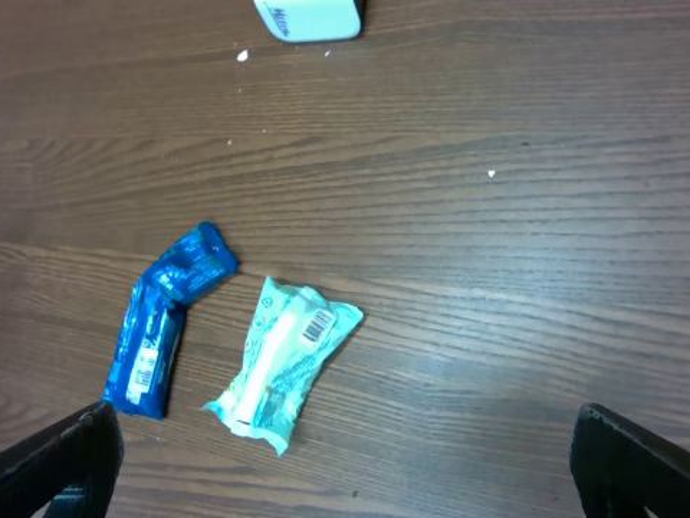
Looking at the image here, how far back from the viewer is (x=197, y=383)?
409 mm

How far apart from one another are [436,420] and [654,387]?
0.143 meters

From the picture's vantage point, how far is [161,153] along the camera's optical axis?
46.9cm

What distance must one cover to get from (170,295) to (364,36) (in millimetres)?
284

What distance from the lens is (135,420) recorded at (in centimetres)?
42.4

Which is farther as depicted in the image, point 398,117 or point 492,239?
point 398,117

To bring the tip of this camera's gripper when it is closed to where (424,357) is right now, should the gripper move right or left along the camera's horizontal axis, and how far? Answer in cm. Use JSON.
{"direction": "right", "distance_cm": 6.0}

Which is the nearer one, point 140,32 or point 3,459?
point 3,459

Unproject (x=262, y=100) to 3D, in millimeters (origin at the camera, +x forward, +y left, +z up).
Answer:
(439, 78, 150)

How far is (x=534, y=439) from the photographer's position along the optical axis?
0.315 metres

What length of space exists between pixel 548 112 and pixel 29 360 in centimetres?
54.3

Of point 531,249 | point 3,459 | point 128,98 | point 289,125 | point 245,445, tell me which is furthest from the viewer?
point 128,98

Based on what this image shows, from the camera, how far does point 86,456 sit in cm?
8.3

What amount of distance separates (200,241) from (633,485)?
0.378 metres

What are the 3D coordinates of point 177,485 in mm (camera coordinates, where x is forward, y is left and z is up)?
(399, 144, -195)

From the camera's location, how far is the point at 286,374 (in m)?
0.345

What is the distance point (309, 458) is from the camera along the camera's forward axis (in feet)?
1.196

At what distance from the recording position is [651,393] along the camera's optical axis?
0.297m

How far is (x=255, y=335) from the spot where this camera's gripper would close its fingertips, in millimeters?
270

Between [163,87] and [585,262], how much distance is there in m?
0.432

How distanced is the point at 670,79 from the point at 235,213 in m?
0.355

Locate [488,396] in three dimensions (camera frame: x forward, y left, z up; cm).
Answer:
(32.9, -10.1, -9.7)

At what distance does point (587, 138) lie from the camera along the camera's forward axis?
33.7cm

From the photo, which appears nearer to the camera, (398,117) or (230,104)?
(398,117)

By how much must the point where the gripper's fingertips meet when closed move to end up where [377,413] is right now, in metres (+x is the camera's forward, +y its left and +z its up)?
(0.258, -0.025, -0.082)

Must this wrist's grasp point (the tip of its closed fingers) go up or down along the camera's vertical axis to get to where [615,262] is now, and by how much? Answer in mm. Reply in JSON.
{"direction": "up", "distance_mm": 32}

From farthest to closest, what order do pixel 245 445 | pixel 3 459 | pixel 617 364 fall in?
pixel 245 445
pixel 617 364
pixel 3 459
